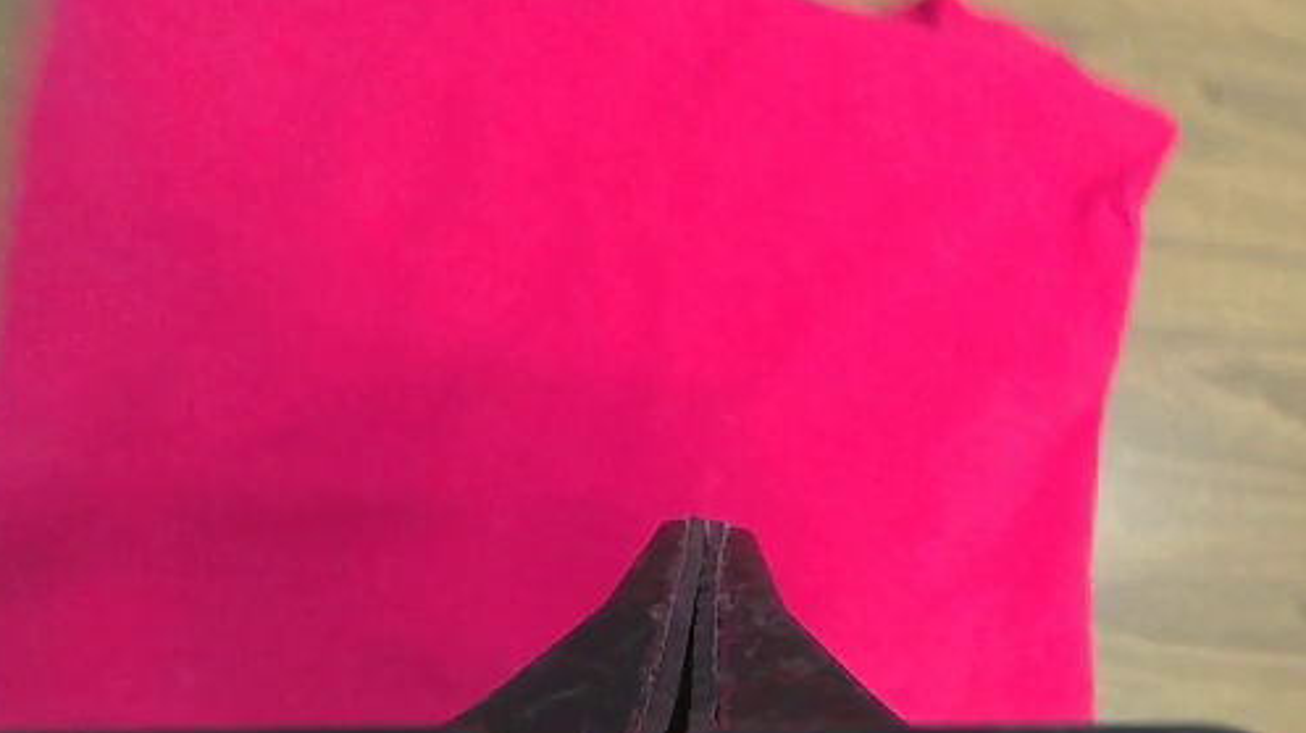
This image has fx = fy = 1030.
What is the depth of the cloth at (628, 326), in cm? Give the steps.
True size ≈ 26.4 cm
Edges: (5, 240), (1104, 392)
Size in the image = √((1104 - 5)² + (392 - 240)²) = 1109 px
Depth = focal length × true size / size in the image = 1030 × 26.4 / 1109 = 24.5 cm
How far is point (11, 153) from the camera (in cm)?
21.9
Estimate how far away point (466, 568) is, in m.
0.240
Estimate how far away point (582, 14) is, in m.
0.255
